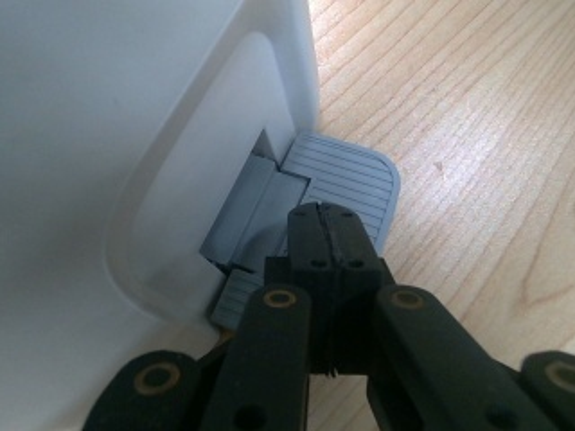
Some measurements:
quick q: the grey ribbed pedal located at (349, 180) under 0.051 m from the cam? no
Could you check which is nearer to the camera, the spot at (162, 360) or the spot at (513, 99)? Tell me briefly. Looks like the spot at (162, 360).
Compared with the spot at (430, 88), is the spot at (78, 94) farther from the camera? no
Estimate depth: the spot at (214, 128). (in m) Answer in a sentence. The depth is 0.077 m.
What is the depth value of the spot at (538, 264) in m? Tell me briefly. Around 0.112 m.
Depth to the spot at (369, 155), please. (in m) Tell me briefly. Approximately 0.123 m.
